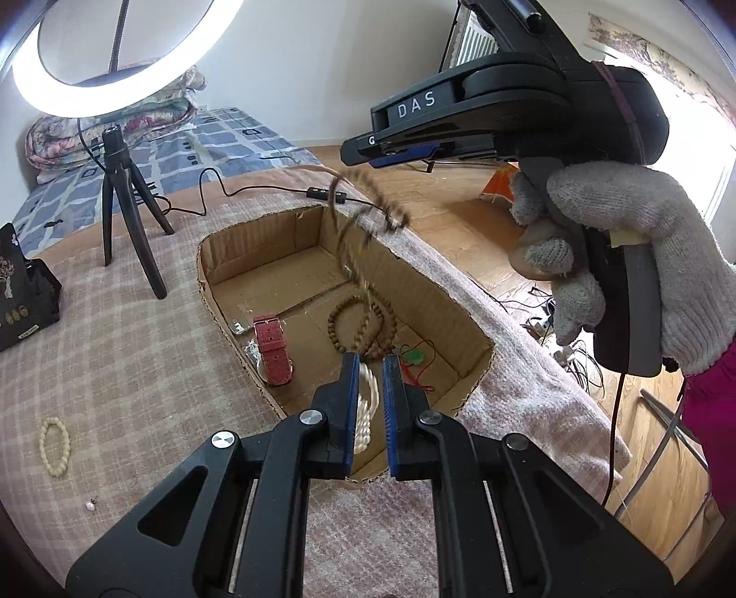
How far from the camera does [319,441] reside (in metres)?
0.073

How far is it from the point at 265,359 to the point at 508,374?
0.254 meters

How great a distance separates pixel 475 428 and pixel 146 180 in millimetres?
782

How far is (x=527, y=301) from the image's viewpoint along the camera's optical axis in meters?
0.942

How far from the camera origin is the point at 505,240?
4.104 ft

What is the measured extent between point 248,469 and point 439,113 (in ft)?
0.415

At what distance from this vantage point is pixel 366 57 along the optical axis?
4.476ft

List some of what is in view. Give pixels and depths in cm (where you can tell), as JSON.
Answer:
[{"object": "cream bead bracelet", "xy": [55, 444]}, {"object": "brown bead bracelet", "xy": [363, 329]}, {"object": "white pearl strand", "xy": [368, 409]}, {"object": "blanket", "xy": [137, 368], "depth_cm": 19.8}, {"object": "small pink earring", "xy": [90, 505]}, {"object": "brown bead string", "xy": [343, 250]}]

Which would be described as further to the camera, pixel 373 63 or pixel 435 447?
pixel 373 63

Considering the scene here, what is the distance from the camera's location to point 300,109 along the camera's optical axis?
4.701 feet

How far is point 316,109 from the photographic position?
149.4 cm

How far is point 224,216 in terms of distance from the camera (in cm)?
38.8

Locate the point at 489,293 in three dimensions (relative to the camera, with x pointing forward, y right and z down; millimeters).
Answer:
(929, 421, 11)

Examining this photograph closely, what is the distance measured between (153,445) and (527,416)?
350 millimetres

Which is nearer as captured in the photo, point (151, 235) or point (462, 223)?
point (151, 235)

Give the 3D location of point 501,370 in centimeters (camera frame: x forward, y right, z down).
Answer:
(28.6, 14.9, 8.9)

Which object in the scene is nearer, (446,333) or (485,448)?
(485,448)

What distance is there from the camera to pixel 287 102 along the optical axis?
135.1cm
